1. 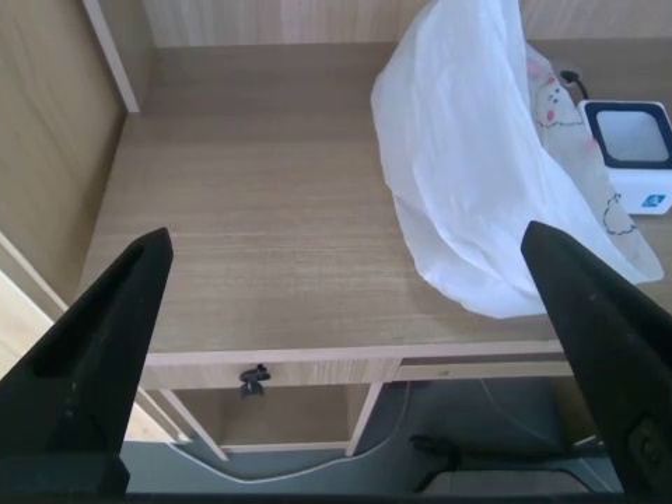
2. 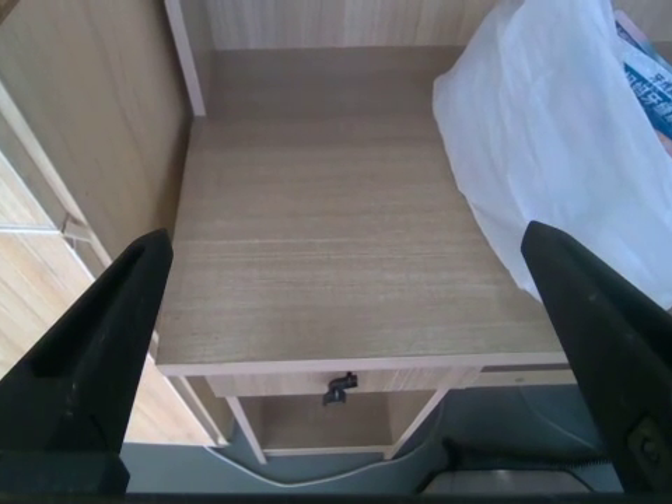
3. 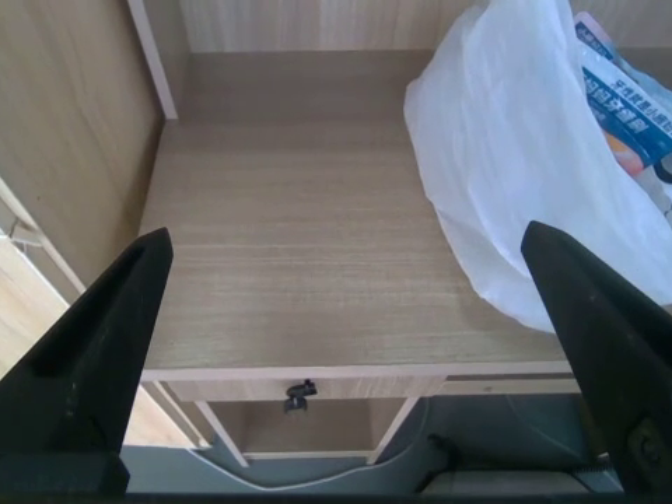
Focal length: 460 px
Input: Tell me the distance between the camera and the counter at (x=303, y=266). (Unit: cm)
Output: 43.8
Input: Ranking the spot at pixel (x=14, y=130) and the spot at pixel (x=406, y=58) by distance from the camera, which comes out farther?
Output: spot at pixel (x=406, y=58)
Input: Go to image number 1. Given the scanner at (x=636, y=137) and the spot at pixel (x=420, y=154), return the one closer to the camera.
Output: spot at pixel (x=420, y=154)
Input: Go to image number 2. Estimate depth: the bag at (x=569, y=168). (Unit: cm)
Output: 38.4
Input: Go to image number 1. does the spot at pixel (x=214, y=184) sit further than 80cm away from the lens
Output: nope
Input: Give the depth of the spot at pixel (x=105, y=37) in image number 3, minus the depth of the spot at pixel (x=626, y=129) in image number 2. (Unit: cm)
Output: 6.4
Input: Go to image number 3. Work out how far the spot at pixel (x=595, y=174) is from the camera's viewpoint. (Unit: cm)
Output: 34.3
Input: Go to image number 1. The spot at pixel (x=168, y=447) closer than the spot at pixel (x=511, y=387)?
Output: yep
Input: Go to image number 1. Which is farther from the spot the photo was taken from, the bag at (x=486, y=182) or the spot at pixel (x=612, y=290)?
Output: bag at (x=486, y=182)
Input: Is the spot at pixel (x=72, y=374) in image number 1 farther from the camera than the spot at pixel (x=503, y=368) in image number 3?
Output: nope
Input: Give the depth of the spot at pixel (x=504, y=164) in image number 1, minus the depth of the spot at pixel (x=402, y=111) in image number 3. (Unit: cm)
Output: -22.2
